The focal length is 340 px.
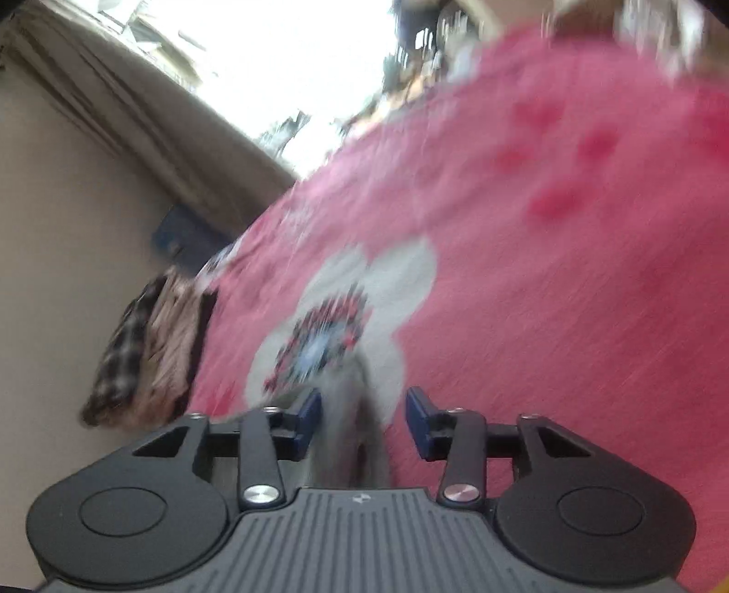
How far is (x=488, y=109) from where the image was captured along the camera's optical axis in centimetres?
35.5

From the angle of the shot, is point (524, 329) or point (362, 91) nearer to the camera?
point (524, 329)

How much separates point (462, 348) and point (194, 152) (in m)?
1.664

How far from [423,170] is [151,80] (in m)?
1.573

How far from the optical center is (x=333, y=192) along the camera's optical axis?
523 millimetres

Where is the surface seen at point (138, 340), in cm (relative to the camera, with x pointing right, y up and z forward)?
(-37.7, -6.9, 48.3)

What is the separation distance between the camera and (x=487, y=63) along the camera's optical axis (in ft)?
1.429

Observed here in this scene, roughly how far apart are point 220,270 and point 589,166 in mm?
732

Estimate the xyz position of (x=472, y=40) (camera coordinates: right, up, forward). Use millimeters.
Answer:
(531, 1289, 1305)

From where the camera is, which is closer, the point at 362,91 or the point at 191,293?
the point at 191,293

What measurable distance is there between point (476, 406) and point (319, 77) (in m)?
2.953

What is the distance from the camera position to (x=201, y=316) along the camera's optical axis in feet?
1.986

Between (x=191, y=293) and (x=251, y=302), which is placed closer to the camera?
(x=251, y=302)

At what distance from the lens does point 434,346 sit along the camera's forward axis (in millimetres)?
214

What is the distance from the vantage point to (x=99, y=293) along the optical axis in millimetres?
1113

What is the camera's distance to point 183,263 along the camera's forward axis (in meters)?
1.529

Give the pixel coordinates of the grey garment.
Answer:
(351, 411)

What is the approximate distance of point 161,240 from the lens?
4.796 ft
